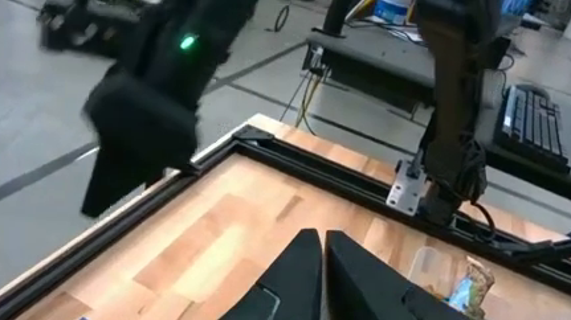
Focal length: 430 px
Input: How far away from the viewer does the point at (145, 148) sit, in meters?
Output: I'd estimate 0.233 m.
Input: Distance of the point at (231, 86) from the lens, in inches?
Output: 122.7 in or so.
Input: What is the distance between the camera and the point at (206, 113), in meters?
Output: Around 2.693 m.
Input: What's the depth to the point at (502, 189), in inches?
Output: I'd say 102.0 in.
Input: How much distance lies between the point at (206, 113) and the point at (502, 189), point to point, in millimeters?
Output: Straight line: 1877 mm.
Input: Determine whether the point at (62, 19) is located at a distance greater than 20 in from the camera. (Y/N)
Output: N.
